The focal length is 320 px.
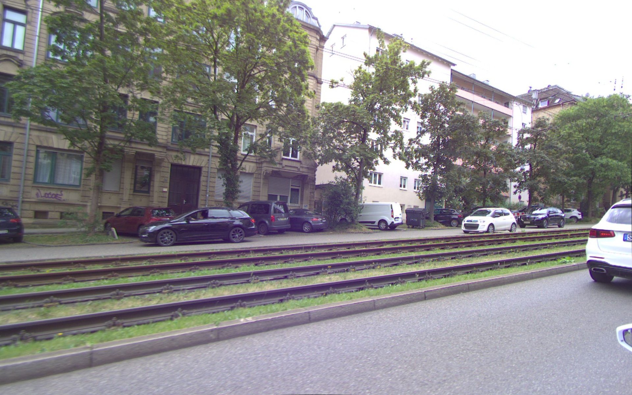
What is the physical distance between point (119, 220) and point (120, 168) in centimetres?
518

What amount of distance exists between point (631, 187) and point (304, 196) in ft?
187

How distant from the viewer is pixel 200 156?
71.3 ft

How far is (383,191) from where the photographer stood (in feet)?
98.4

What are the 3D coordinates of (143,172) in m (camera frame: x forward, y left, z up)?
(24.58, 13.27, 1.97)

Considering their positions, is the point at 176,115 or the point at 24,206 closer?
the point at 176,115

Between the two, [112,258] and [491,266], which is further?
[112,258]

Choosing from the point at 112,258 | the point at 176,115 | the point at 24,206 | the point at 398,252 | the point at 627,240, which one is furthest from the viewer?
the point at 24,206

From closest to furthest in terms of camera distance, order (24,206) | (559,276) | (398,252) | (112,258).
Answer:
(559,276) < (112,258) < (398,252) < (24,206)

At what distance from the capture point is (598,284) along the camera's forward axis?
19.4ft

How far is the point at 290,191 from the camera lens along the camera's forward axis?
2527 centimetres

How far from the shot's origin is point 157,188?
66.4 ft

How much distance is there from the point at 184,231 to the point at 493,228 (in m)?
16.1

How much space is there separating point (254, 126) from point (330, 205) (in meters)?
8.27

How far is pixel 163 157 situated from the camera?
2043cm

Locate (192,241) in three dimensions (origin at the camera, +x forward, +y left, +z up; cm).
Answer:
(1265, 492, -157)

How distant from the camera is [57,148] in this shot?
18.0 m

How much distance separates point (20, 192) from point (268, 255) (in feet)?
56.1

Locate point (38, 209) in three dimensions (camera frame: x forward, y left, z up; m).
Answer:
(17.78, 15.34, -0.49)

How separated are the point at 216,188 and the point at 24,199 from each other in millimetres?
9995

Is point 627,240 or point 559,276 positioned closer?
point 627,240

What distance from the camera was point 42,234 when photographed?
15021 mm

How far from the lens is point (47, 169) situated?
18.1m
